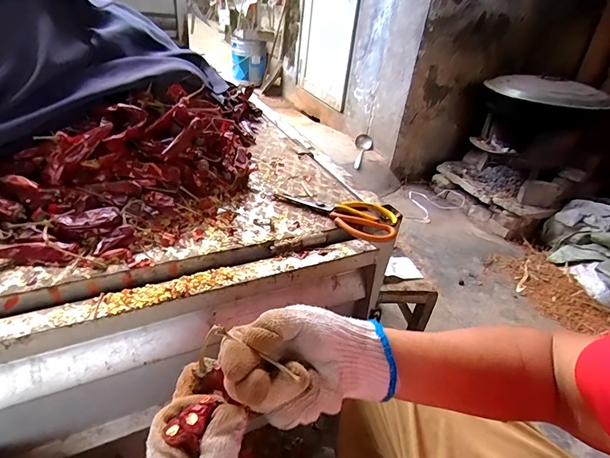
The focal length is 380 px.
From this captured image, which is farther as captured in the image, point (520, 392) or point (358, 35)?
point (358, 35)

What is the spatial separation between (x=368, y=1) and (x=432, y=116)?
0.692 meters

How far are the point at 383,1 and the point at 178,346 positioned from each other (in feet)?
6.030

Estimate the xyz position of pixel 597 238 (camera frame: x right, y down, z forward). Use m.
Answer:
(1.270, 0.040, 1.634)

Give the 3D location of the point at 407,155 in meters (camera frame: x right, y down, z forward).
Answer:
(0.600, -0.430, 2.206)

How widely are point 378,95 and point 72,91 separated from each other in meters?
1.782

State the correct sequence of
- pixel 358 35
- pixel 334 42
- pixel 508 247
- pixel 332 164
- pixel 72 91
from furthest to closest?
pixel 334 42, pixel 358 35, pixel 508 247, pixel 332 164, pixel 72 91

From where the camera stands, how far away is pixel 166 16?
1400 millimetres

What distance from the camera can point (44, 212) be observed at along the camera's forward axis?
48.1cm

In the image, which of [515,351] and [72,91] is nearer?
[515,351]

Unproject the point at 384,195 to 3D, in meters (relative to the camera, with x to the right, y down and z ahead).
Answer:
(0.473, -0.200, 2.233)

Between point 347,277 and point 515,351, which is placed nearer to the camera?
point 515,351

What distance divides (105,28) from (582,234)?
1976 millimetres

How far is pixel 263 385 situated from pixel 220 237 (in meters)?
0.288

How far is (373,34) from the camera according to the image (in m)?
1.926

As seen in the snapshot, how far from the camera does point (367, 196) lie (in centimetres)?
71.8

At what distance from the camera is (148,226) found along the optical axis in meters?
0.516

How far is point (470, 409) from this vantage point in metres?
0.344

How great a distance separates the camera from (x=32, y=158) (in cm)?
52.6

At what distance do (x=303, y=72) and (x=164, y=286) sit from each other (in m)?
2.531

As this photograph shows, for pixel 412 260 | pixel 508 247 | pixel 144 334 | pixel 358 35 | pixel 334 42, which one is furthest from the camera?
pixel 334 42

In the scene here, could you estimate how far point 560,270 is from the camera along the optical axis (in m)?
1.588

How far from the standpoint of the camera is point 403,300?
3.036 ft
